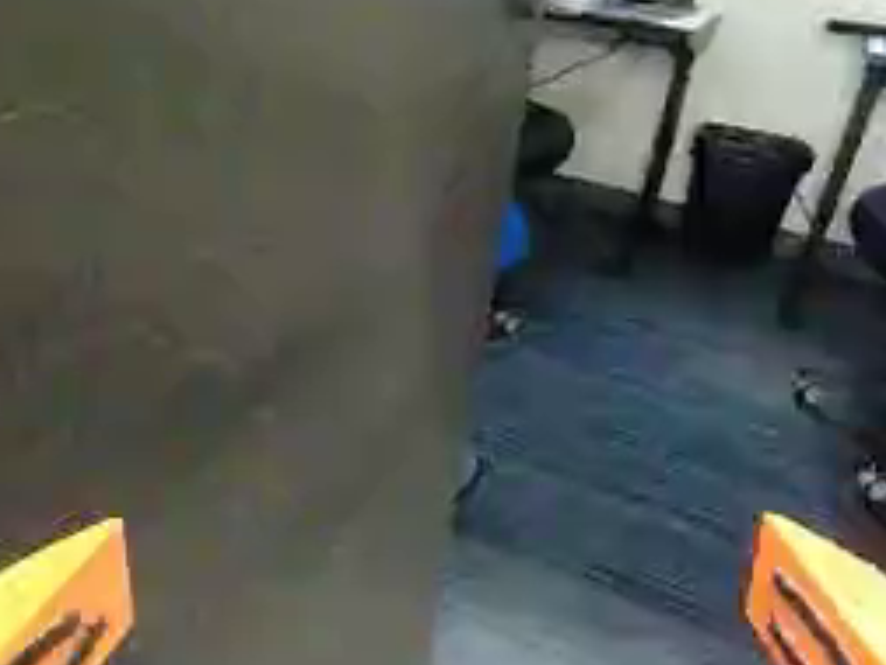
Q1. How wide must the gripper open to fit around the black bin at (751, 173)? (in m) Format: JSON
A1. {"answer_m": 0.30}

Q2. What size is the black bin at (751, 173) along its longest edge? (in m) Format: JSON
A2. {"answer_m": 0.43}

